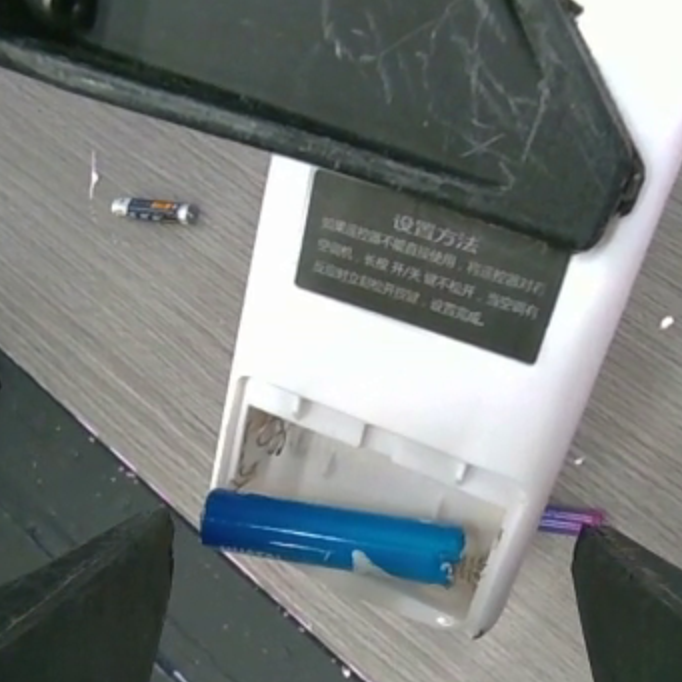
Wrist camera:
Distance from the fingertips to the blue battery near column 295, row 531: 2.8cm.
